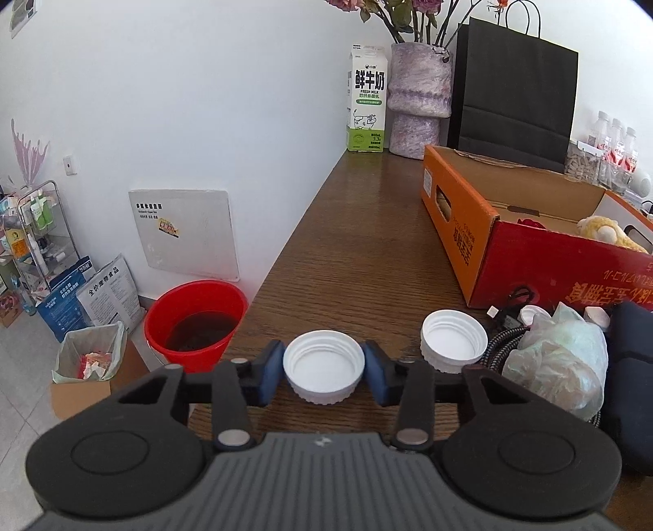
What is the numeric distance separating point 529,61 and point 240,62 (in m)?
0.67

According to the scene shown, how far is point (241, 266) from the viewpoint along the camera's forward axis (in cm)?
98.6

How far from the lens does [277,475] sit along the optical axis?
0.156ft

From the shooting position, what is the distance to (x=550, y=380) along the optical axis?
10.5cm

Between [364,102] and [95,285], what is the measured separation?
1137mm

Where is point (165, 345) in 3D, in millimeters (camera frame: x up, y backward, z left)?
(-234, -880, 516)

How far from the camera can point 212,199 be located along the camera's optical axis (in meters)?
0.86

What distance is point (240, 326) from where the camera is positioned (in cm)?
19.3

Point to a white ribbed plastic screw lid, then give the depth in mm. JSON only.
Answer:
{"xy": [324, 365], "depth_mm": 140}

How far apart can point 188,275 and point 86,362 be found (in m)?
0.51

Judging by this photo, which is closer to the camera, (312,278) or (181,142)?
(312,278)

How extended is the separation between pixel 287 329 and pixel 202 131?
771mm

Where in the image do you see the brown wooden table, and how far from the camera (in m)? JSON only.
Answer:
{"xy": [359, 244], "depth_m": 0.280}

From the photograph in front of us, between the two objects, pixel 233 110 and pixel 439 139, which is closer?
pixel 439 139

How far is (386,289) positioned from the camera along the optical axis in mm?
226

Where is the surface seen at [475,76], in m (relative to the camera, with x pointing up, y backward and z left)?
(0.382, -0.449, -0.293)

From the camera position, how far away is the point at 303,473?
48mm

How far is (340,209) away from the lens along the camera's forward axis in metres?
0.34
